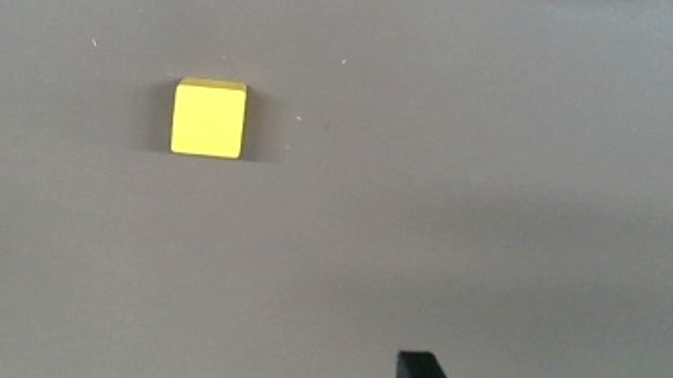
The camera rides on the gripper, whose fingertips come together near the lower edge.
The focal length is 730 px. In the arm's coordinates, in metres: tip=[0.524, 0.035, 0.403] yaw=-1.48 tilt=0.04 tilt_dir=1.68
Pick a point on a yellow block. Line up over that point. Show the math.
Yellow block: pixel (209, 106)
Going straight down, the gripper lands at: (235, 130)
Offset right in the picture ≈ -0.019 m
Offset up in the picture ≈ 0.017 m
Picture right, in the arm's axes = (cos(yaw), sin(yaw)) = (cos(-1.48), sin(-1.48)) = (0.091, -0.996)
Picture up, in the arm's axes = (-sin(yaw), cos(yaw)) = (0.996, 0.091)
Move = offset right * picture right + offset up * picture up = -0.019 * (0.091, -0.996) + 0.017 * (0.996, 0.091) = (0.015, 0.020) m
New position = tip + move = (0.524, 0.035) + (0.015, 0.020) = (0.539, 0.055) m
Distance to move = sqrt(0.015^2 + 0.020^2) = 0.025 m
Lined up before moving (within 0.02 m)? 0.025 >= 0.02, so no
